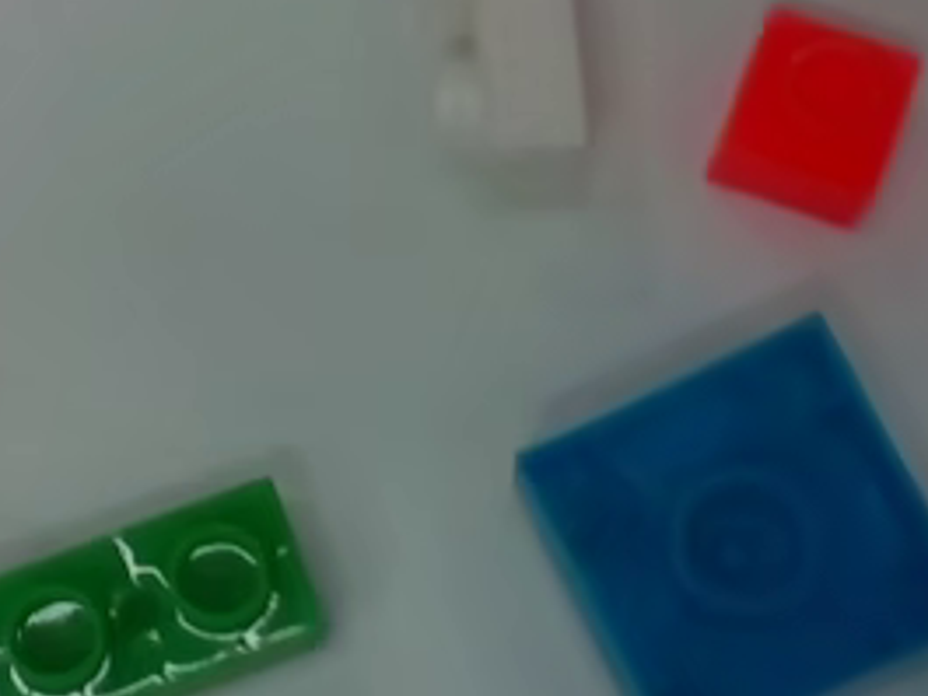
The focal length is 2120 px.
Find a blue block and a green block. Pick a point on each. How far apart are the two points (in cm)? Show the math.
Blue block: at (747, 540), depth ≈ 19.4 cm
Green block: at (124, 624), depth ≈ 19.2 cm
Difference in the image plane ≈ 5.7 cm
Depth difference = 19.4 − 19.2 = 0.2 cm
Distance = √(difference in the image plane² + depth difference²) = √(5.7² + 0.2²) = 5.7 cm
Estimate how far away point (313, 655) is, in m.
0.202
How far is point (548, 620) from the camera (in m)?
0.203
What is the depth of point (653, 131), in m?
0.214
